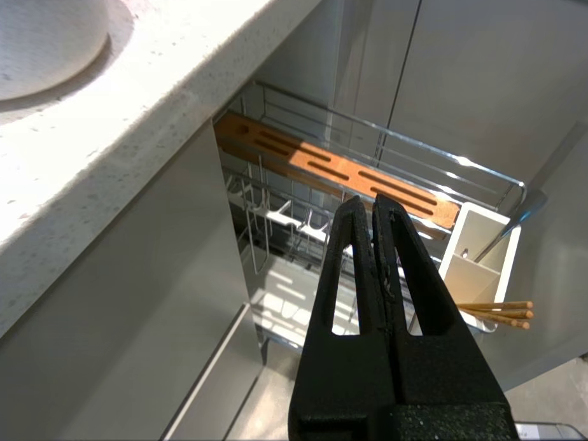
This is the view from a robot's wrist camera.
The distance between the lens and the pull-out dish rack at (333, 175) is 55 cm.
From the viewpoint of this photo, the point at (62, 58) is 21 cm away.
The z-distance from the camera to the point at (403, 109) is 66 cm.
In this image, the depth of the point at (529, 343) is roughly 39 cm.
